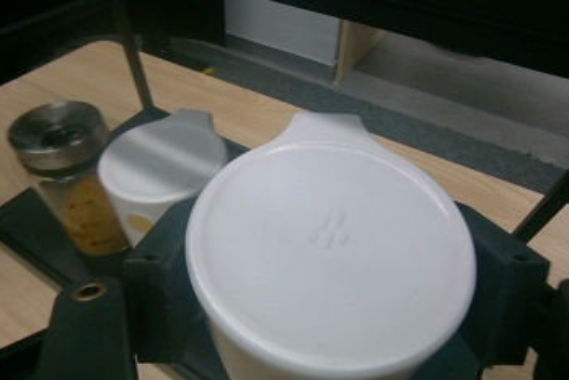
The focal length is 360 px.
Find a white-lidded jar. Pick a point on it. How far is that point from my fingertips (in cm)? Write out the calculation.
Where the fingertips would meet: pixel (313, 216), depth ~ 11.2 cm
White-lidded jar: pixel (331, 251), depth ~ 7.5 cm
Ahead = object depth - fingertip depth = 7.5 - 11.2 = -3.7 cm
Right of the fingertips ~ 0.1 cm
Down from the fingertips ~ 0.5 cm
Distance = sqrt(ahead**2 + right**2 + down**2) = sqrt((-3.7)**2 + 0.1**2 + 0.5**2) = 3.7 cm
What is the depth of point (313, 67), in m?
1.690
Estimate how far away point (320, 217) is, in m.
0.081
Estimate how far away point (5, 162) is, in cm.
41.4
